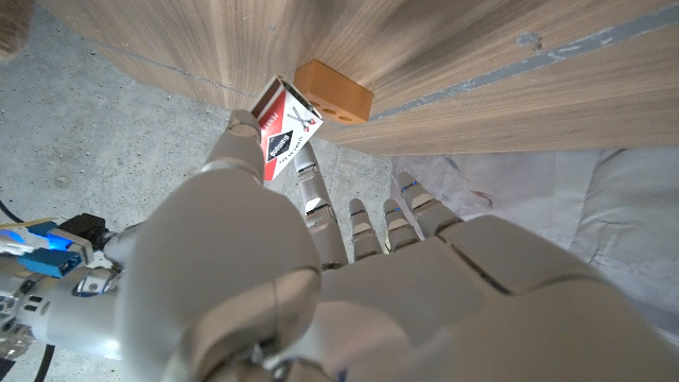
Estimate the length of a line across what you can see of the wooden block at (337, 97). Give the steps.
True size ≈ 10.9 cm
Edge pixels: (295, 73), (368, 116)
Size in the image = √((368 - 295)² + (116 - 73)²) = 85 px
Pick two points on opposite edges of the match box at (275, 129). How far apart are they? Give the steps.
True size ≈ 3.2 cm
Edge pixels: (253, 110), (298, 149)
Size in the image = √((298 - 253)² + (149 - 110)²) = 60 px
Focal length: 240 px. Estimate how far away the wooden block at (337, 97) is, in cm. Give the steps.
Distance from the camera = focal length · true size / size in the image = 240 · 10.9 / 85 = 30.8 cm
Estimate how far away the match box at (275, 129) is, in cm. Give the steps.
Distance from the camera = focal length · true size / size in the image = 240 · 3.2 / 60 = 12.8 cm
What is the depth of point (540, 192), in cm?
39.3
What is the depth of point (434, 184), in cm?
60.0
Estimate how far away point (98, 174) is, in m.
0.58
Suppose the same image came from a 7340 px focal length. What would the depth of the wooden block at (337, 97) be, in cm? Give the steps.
Distance from the camera = focal length · true size / size in the image = 7340 · 10.9 / 85 = 941.2 cm
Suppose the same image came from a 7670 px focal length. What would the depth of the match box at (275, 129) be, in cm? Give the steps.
Distance from the camera = focal length · true size / size in the image = 7670 · 3.2 / 60 = 409.1 cm
